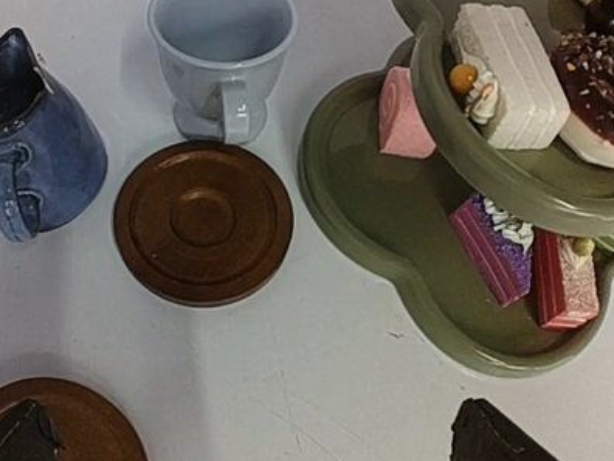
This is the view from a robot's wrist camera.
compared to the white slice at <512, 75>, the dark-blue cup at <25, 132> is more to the left in this shot.
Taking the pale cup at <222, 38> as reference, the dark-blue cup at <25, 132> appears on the left side in the photo.
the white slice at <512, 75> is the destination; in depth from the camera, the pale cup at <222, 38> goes closer
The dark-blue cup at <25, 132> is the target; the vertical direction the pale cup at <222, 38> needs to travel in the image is down.
